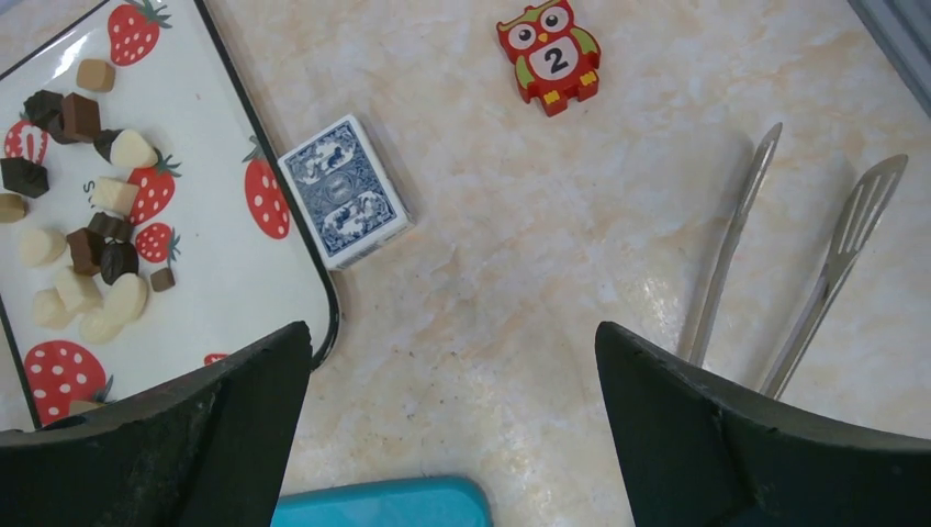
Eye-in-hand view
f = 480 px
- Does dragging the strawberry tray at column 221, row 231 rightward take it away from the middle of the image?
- no
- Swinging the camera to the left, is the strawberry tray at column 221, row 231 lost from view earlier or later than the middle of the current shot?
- later
